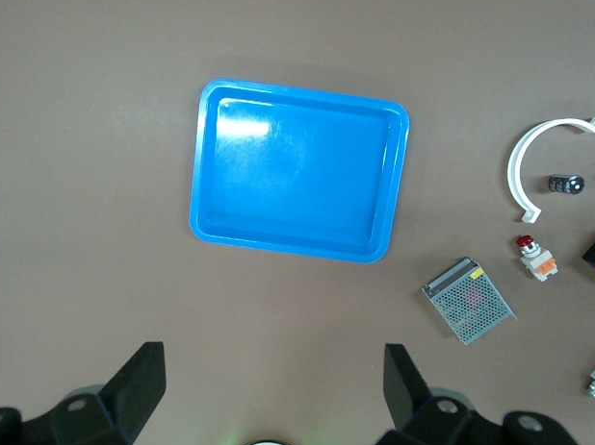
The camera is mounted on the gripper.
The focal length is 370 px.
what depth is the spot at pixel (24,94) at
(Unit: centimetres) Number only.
61.4
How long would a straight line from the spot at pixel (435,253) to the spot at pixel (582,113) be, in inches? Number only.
13.1
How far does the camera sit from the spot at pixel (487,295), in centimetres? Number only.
62.9
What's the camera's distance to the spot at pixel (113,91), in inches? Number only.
24.1
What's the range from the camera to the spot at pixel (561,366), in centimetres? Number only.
68.9
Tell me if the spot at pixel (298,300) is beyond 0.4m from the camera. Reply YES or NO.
YES.
